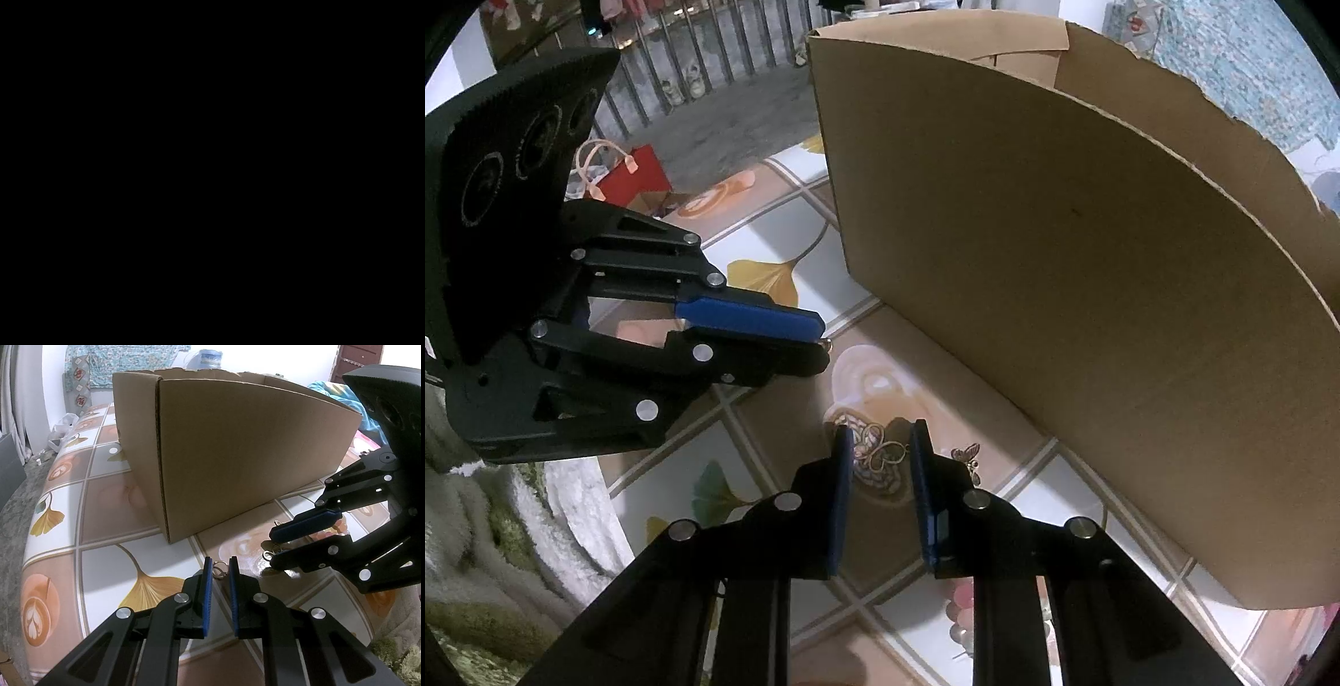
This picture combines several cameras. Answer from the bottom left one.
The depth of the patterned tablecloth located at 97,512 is 0.152m.
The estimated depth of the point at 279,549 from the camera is 0.145m.
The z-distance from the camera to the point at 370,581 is 0.065m.
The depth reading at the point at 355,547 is 0.084m.
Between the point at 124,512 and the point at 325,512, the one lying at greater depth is the point at 124,512.
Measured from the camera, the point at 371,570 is 0.068m away.
